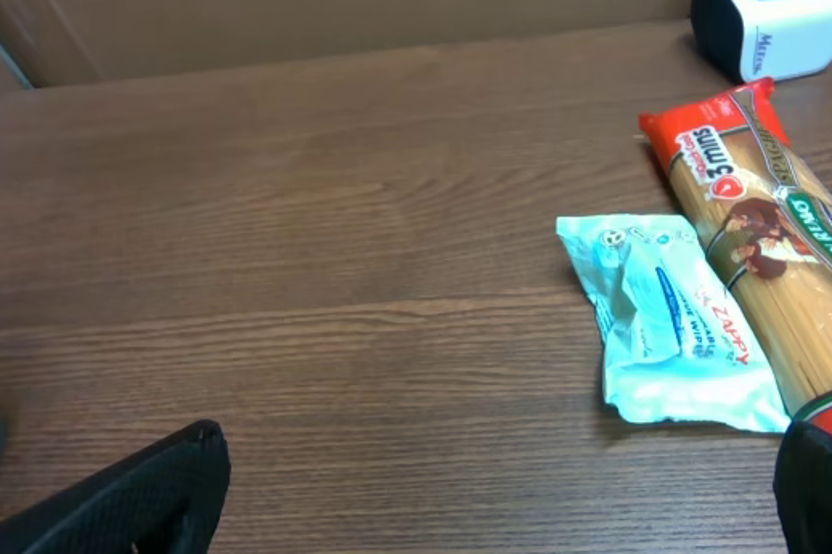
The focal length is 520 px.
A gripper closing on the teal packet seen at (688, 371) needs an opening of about 6.8 cm.
